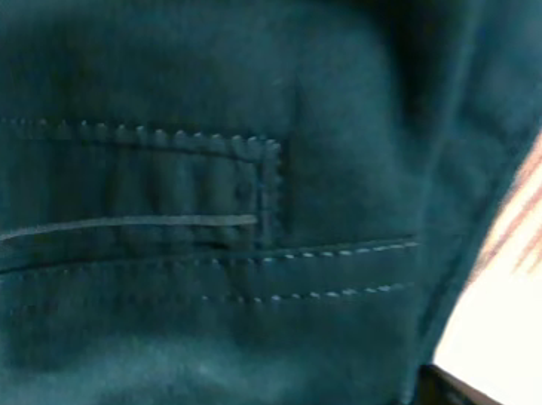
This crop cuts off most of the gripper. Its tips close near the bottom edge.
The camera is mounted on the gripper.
In this image, the fabric @ x=119, y=172 sits on the gripper's left.
Along the gripper's pointing direction, the fabric @ x=119, y=172 lies ahead of the fingertips by 3.5 cm.
